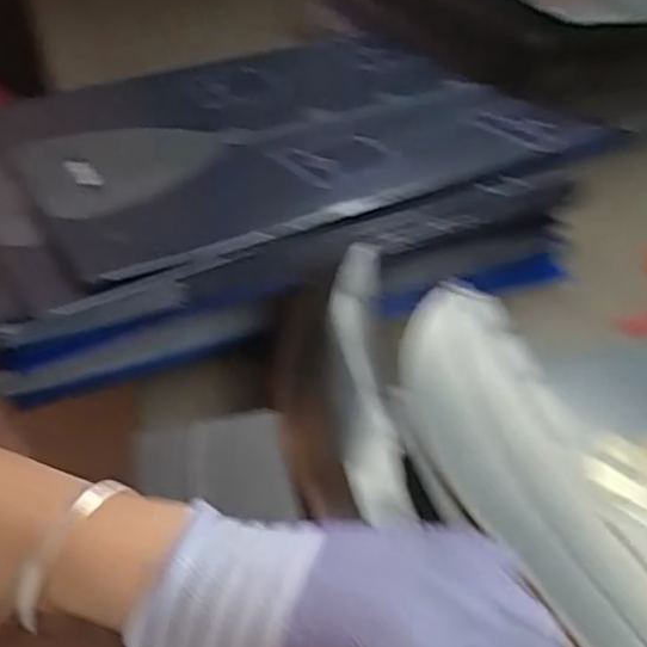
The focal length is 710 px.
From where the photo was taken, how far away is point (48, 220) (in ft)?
1.414

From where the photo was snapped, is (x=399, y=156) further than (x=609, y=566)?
Yes

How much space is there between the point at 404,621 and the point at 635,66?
0.583 metres

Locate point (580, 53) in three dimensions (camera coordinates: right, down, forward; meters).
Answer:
(0.213, -0.225, 0.600)

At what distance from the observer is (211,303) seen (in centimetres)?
41.0

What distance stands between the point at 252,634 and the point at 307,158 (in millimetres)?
344

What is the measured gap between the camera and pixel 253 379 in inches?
18.35

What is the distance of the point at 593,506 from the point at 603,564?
2.5 centimetres

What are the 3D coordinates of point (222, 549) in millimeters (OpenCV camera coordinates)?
(-34, 75, 239)

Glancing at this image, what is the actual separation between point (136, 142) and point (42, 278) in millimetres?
178

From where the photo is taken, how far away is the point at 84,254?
389 millimetres

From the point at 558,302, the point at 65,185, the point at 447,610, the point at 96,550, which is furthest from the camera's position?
the point at 558,302

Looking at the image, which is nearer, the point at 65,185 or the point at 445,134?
the point at 65,185

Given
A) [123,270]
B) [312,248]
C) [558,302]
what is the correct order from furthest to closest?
[558,302], [312,248], [123,270]

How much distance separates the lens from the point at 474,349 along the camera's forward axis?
38.4 cm

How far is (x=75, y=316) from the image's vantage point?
0.364 m

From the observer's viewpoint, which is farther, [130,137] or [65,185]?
[130,137]

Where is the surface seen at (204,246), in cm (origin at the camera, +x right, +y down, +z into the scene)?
(-6.5, -4.2, 38.6)

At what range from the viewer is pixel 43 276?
37.8 cm

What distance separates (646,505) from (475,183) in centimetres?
23.7

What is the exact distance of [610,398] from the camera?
1.194ft

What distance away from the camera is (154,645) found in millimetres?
228

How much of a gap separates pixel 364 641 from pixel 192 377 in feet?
0.882
